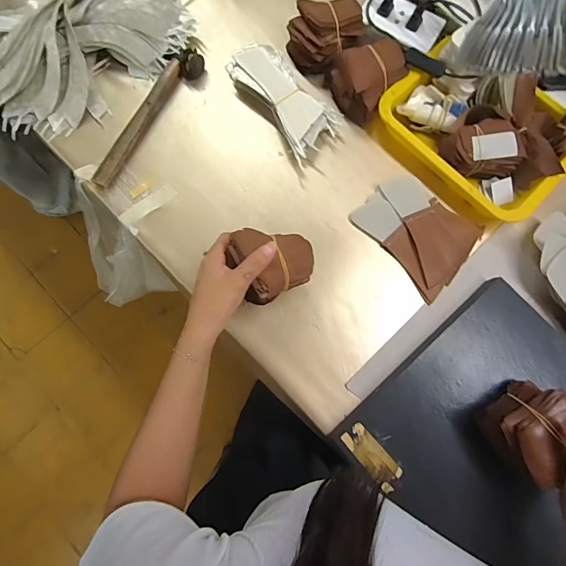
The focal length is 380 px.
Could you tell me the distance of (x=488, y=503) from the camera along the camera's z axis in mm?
436

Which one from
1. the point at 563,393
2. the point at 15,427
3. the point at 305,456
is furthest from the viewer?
the point at 15,427

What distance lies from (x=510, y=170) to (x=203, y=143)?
43.1 centimetres

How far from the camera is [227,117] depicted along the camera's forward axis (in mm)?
574

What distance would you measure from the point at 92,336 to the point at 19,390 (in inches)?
10.51

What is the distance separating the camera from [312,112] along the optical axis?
529 millimetres

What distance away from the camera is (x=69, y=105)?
56.2cm

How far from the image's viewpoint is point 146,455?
1.238ft

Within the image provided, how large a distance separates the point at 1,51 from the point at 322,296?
562 mm

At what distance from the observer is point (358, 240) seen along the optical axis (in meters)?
0.534

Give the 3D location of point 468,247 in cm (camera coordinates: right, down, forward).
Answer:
(25.7, -4.9, 52.9)

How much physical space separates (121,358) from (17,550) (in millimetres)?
604

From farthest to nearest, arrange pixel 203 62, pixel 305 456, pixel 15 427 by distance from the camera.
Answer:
pixel 15 427, pixel 203 62, pixel 305 456

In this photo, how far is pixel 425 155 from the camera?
523 mm

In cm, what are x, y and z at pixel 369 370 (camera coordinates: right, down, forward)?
(11.3, 11.4, 49.7)

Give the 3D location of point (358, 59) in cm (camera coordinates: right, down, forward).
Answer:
(10.5, -30.9, 52.7)

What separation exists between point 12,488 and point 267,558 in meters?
1.268

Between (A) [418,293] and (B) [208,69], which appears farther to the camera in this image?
(B) [208,69]

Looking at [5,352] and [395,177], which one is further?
[5,352]

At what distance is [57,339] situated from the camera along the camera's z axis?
1213mm

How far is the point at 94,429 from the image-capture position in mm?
1168

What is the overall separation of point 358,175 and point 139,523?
19.02 inches

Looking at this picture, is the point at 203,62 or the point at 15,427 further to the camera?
the point at 15,427
